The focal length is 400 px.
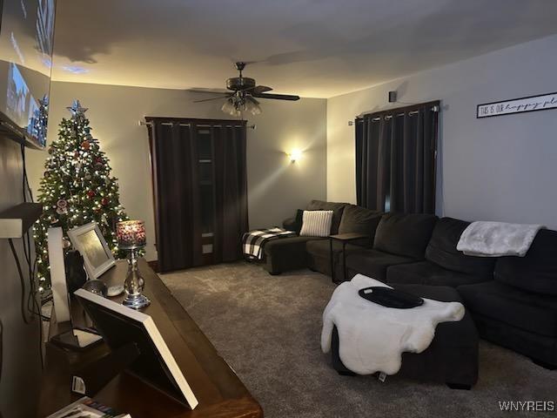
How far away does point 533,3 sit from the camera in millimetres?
2643

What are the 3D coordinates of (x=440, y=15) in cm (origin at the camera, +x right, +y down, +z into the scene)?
(115, -137, 281)

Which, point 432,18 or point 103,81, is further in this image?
point 103,81

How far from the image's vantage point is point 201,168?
565cm

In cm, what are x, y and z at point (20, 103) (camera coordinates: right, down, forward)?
(-69, -28, 106)

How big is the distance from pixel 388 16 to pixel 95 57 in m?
2.69

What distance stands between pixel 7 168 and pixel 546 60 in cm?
413

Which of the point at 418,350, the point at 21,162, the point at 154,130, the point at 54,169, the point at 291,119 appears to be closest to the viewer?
the point at 21,162

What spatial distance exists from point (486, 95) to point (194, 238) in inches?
156

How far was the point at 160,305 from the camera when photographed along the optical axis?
6.43 ft

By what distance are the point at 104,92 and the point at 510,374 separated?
5141 millimetres

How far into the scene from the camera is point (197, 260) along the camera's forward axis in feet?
18.4

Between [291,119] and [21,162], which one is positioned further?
[291,119]

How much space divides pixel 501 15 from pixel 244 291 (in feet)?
11.6

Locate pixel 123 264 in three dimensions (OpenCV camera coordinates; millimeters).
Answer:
(-1131, 402, 2881)

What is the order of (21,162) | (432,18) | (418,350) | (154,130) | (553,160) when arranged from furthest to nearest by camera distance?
(154,130) → (553,160) → (432,18) → (418,350) → (21,162)

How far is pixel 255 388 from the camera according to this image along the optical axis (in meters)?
2.63

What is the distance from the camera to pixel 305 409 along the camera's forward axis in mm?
2385

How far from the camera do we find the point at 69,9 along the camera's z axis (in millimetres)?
2555

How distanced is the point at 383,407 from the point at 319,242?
2.96 meters

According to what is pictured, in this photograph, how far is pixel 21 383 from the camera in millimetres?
1253

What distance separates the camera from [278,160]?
6.27m
